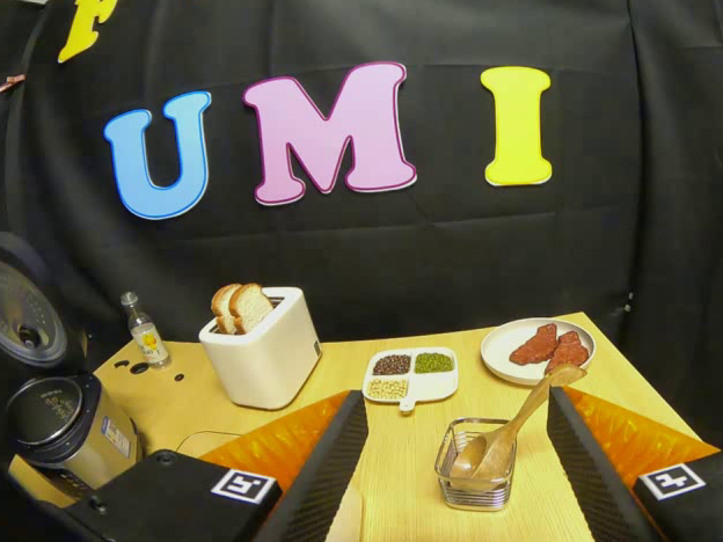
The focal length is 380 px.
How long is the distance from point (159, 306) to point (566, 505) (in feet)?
3.145

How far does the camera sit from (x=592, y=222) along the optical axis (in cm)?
79.9

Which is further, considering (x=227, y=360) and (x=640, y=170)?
(x=640, y=170)

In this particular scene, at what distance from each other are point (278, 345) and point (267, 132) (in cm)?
49.2

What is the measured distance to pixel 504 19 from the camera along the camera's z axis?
63.9cm

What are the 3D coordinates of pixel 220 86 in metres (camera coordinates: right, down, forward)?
(-0.348, -0.445, 0.703)

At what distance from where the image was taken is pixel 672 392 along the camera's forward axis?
0.717 metres

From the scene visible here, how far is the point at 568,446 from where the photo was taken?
0.331ft

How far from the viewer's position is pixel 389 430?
50.1cm

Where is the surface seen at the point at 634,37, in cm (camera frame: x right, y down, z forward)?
(70.8, -73.1, 61.6)

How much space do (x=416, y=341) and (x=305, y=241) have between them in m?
0.340

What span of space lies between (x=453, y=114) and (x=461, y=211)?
24.9 centimetres

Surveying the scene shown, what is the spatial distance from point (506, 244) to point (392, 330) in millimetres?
361

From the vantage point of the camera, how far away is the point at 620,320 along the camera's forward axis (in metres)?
0.899

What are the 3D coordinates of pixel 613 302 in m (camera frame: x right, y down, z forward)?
(0.701, 0.123, 0.878)

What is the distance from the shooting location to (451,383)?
1.862 feet

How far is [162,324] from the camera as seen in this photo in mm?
887

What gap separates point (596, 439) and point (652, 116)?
1.007 meters

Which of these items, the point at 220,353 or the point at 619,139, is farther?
the point at 619,139

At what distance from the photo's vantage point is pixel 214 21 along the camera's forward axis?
0.645 m

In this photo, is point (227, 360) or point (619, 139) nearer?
point (227, 360)
